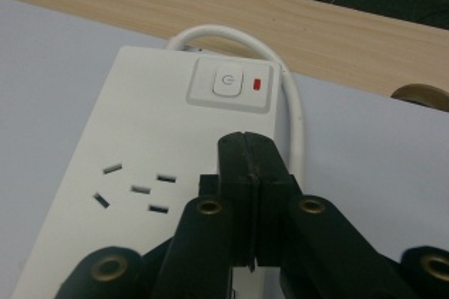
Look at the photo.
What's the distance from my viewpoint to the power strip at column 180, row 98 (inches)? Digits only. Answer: 5.7
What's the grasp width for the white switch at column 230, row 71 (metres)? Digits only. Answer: 0.013
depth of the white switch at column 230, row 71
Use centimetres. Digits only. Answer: 14.8
